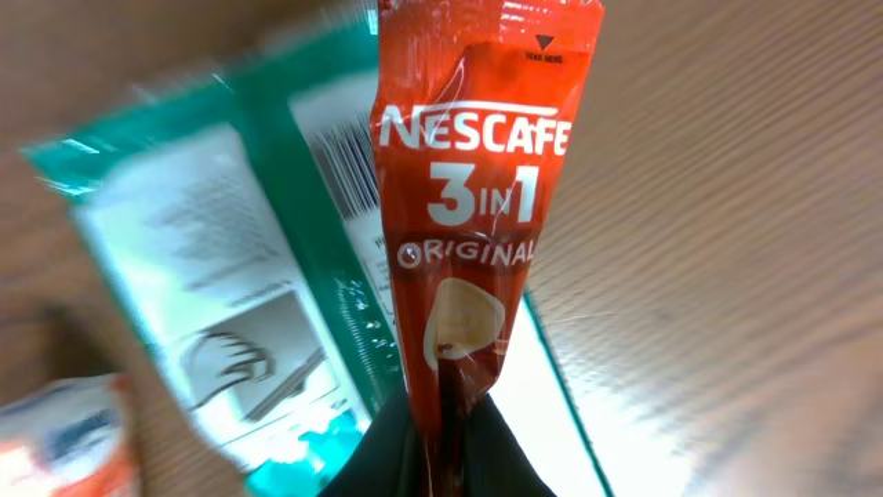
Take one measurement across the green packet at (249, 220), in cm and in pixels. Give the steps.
Real size ≈ 13.0 cm
Opposite edges: (197, 87), (328, 424)
Size in pixels = sqrt((328 - 197)^2 + (424 - 87)^2) = 362 px
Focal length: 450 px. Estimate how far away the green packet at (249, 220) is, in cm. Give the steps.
Distance from the camera = focal length * real size / size in pixels = 450 * 13.0 / 362 = 16.2 cm
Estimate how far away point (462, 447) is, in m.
0.074
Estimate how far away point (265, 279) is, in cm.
15.5
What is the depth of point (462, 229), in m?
0.066
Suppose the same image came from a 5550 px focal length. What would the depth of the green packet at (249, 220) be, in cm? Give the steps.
Distance from the camera = focal length * real size / size in pixels = 5550 * 13.0 / 362 = 199.3 cm
